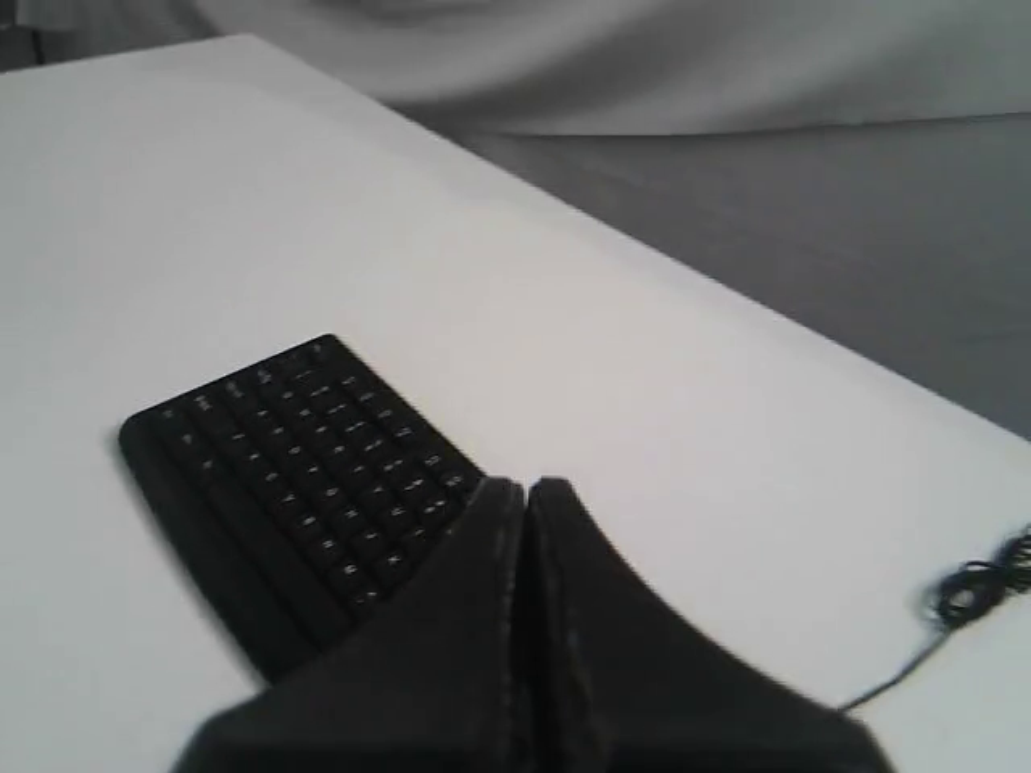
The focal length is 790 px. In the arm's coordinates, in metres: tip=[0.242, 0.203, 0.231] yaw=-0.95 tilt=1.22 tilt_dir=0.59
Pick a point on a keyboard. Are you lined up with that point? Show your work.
Keyboard: pixel (302, 491)
Spot straight below the gripper: below the picture
Gap right in the picture ~ -0.091 m
Gap up in the picture ~ 0.206 m
Picture right, in the arm's axes = (cos(yaw), sin(yaw)) = (cos(-0.95), sin(-0.95)) = (0.582, -0.813)
Picture up, in the arm's axes = (-sin(yaw), cos(yaw)) = (0.813, 0.582)
Move = gap right * picture right + gap up * picture up = -0.091 * (0.582, -0.813) + 0.206 * (0.813, 0.582) = (0.115, 0.194) m
Goal = tip + move = (0.242, 0.203) + (0.115, 0.194) = (0.357, 0.397) m
Length of the move = sqrt(0.115**2 + 0.194**2) = 0.226 m
Lined up (within 0.02 m)? 0.226 >= 0.02, so no
